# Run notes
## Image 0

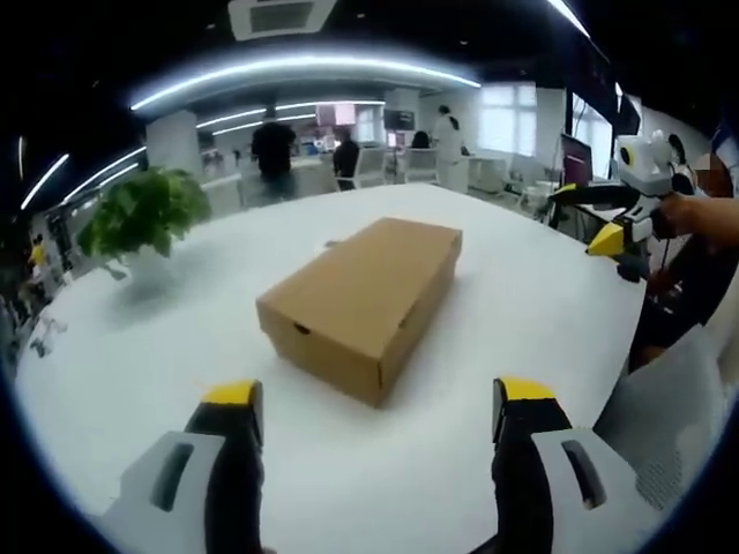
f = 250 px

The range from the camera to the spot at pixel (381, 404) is 23.3 cm.
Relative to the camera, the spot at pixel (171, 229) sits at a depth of 37.5 cm.
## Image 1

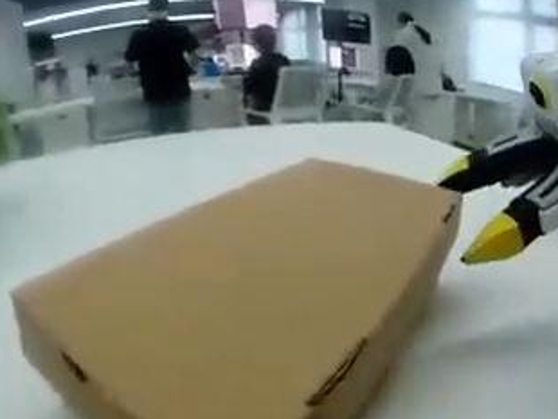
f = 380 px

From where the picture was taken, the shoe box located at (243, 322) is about 14.4 cm away.
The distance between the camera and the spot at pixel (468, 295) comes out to 32.4 cm.
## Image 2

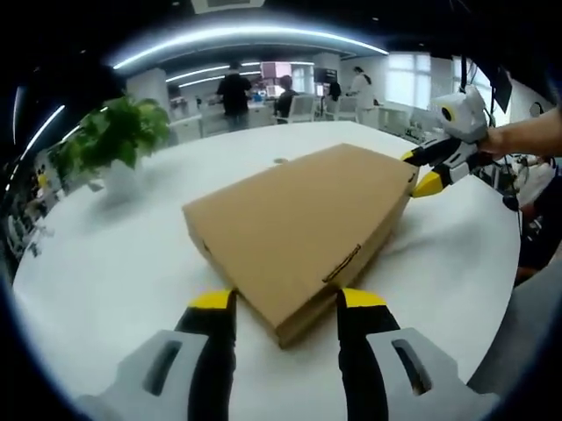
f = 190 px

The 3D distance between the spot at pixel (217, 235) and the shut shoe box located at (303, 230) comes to 6.4 cm.
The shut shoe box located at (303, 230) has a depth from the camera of 13.2 cm.
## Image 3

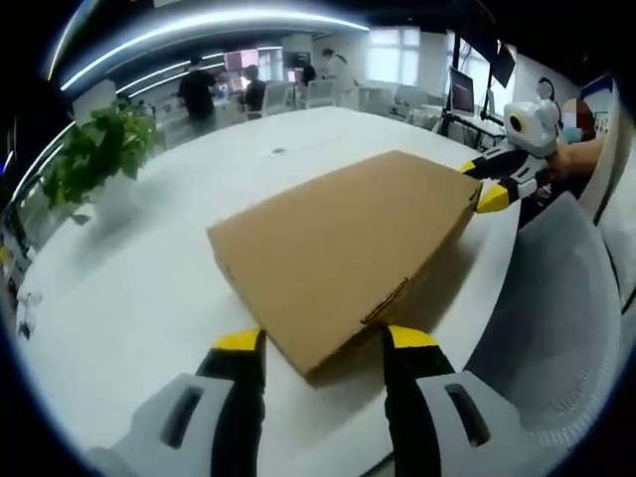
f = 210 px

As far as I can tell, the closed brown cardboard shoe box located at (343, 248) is 13.1 cm from the camera.
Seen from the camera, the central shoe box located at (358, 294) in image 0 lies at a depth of 24.9 cm.
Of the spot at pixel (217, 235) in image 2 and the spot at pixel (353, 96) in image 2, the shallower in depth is the spot at pixel (217, 235) in image 2.
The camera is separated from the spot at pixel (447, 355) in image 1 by 25.2 cm.
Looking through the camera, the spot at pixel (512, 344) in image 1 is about 26.0 cm away.
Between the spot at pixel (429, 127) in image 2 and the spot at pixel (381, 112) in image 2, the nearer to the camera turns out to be the spot at pixel (429, 127) in image 2.
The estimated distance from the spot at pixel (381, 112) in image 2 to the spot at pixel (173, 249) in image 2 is 515.5 cm.
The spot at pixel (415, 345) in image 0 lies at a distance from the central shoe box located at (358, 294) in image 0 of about 10.2 cm.
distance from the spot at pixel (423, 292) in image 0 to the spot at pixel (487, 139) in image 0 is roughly 553.5 cm
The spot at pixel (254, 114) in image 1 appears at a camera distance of 267.8 cm.
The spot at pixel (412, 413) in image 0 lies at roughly 22.2 cm from the camera.
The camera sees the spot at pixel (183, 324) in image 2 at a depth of 6.4 cm.
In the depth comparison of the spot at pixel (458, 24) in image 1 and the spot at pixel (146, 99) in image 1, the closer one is the spot at pixel (146, 99) in image 1.
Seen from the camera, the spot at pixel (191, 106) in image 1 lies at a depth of 288.3 cm.
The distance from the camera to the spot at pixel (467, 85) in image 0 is 417.0 cm.
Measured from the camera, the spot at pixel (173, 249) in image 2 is 24.5 cm away.
